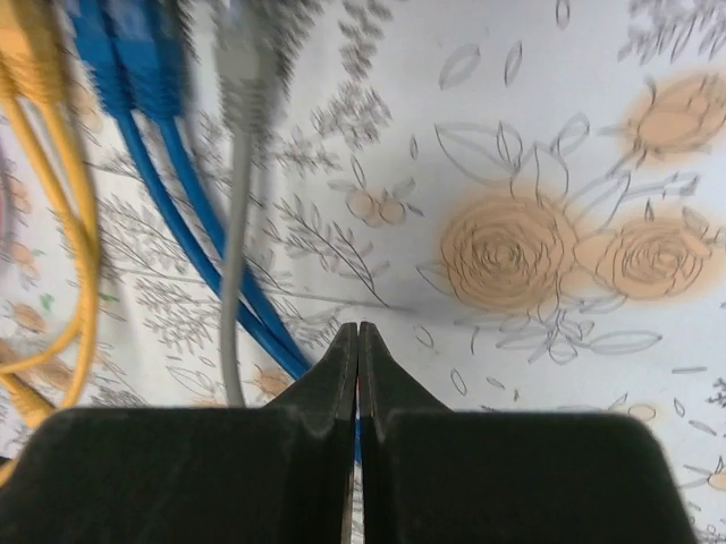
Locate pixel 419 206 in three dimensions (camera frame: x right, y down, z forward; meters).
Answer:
(0.017, -0.022, 0.138)

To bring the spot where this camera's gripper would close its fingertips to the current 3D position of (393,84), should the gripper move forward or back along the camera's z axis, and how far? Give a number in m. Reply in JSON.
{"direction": "back", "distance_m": 0.027}

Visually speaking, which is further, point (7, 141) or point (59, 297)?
point (59, 297)

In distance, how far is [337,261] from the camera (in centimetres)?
15.7

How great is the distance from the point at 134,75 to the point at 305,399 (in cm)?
10.7

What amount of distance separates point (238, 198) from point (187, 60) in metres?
0.04

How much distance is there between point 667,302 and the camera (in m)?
0.13

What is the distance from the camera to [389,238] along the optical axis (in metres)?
0.15

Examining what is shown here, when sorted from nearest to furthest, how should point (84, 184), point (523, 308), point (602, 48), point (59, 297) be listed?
1. point (602, 48)
2. point (523, 308)
3. point (84, 184)
4. point (59, 297)

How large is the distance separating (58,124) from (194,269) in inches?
2.68

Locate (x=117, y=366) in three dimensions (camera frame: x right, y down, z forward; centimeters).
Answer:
(-12.7, 4.6, 22.8)

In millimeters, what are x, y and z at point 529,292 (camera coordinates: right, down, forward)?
(53, 5, 143)

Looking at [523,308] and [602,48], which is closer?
[602,48]

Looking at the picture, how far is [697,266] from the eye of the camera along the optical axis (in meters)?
0.12

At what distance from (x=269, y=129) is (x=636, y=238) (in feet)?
0.37

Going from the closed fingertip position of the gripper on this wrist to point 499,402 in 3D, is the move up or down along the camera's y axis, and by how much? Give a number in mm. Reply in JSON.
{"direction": "down", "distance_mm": 29}

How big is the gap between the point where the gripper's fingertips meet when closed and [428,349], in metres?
0.03

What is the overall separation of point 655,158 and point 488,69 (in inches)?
1.92

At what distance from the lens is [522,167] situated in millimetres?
124

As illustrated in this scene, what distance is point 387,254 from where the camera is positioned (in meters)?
0.15

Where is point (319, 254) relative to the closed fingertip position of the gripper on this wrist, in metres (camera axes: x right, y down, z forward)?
(-0.014, -0.027, 0.009)

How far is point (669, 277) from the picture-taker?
0.13 metres

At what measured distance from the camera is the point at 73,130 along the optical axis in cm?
15.9

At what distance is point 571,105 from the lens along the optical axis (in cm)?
11.3

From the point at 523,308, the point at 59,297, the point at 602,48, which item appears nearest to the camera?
the point at 602,48

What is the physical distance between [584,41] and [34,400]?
328 mm
